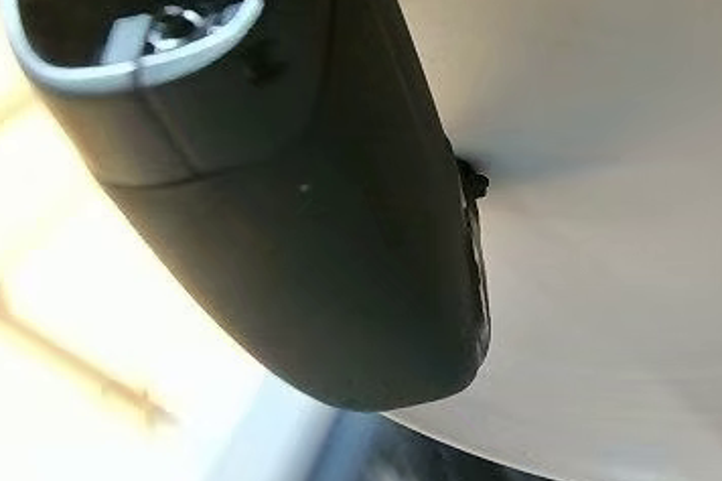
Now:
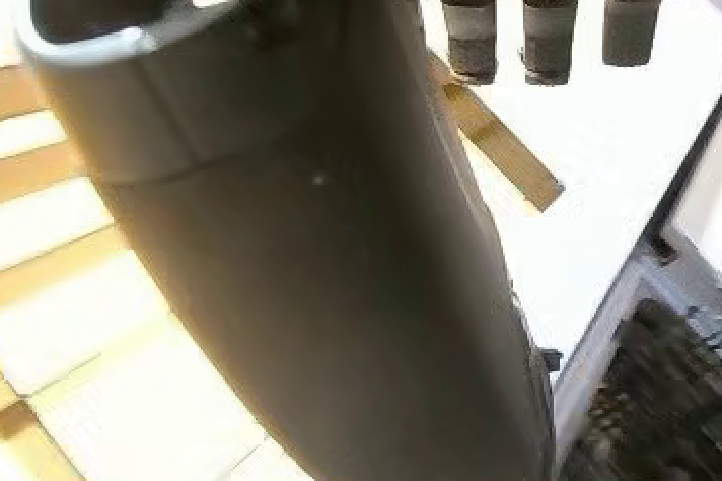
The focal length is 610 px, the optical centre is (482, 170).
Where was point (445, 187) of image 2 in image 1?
moved
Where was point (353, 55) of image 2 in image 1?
on the gripper
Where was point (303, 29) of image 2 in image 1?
on the gripper
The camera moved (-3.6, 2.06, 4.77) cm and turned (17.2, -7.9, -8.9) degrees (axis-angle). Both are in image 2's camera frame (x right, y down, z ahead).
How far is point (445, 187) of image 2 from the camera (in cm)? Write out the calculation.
In image 1: it moved, so can't triangulate
Depth ≈ 7.1 cm
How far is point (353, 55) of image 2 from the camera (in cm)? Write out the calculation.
In image 1: it moves with the camera, so can't triangulate
Depth ≈ 5.8 cm
